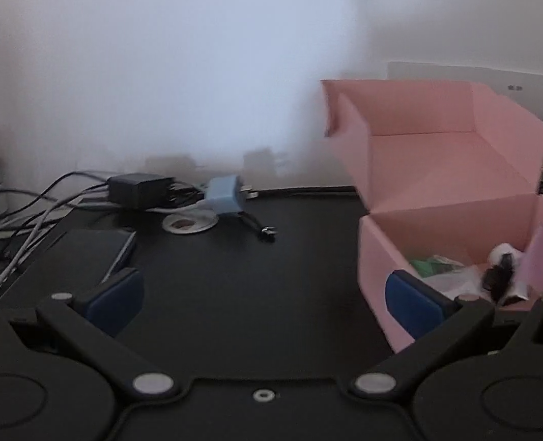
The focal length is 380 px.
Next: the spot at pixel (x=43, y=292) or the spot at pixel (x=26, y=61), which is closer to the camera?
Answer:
the spot at pixel (x=43, y=292)
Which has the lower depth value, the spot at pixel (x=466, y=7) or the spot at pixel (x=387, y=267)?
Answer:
the spot at pixel (x=387, y=267)
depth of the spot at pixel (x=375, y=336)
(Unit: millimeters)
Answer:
227 millimeters
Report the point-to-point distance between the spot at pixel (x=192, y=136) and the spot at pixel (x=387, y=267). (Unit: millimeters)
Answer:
330 millimeters
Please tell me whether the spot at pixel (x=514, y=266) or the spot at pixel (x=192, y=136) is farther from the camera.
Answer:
the spot at pixel (x=192, y=136)
